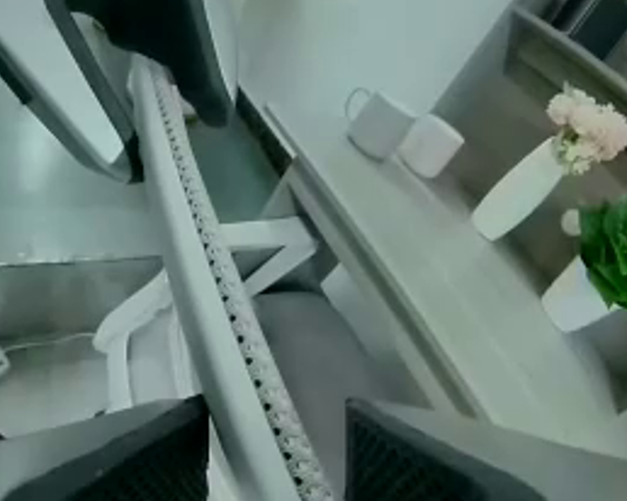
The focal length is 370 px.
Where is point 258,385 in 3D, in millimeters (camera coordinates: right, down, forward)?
(-16, 41, 106)

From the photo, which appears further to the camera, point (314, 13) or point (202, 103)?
point (314, 13)

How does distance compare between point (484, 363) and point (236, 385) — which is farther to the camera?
point (484, 363)

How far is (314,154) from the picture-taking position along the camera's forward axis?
504 millimetres

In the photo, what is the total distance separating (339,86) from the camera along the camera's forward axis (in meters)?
1.027

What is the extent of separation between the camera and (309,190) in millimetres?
537

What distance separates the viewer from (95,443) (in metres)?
0.069

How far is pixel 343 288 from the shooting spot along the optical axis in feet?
3.232

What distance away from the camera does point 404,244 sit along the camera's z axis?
0.464 metres

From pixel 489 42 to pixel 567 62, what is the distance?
0.466 feet

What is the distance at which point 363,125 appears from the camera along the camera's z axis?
580 millimetres

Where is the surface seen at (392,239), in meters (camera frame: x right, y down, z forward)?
(0.099, -0.013, 0.454)

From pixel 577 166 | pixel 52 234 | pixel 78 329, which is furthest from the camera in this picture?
pixel 78 329

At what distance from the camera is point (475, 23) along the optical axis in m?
0.713

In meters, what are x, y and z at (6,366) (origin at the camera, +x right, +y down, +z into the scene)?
(-0.682, 0.272, 0.646)

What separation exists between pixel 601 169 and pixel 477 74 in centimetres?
29.0

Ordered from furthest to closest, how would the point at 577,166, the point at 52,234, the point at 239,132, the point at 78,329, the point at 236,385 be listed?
the point at 239,132
the point at 78,329
the point at 52,234
the point at 577,166
the point at 236,385

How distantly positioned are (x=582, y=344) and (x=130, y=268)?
35.97 inches

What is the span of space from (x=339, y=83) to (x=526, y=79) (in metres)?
0.548

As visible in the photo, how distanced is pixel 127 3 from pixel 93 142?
3.49 inches

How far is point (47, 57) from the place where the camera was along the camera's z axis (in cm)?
9.2

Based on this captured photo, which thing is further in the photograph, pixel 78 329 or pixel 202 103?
pixel 78 329

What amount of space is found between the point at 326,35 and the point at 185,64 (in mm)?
1064
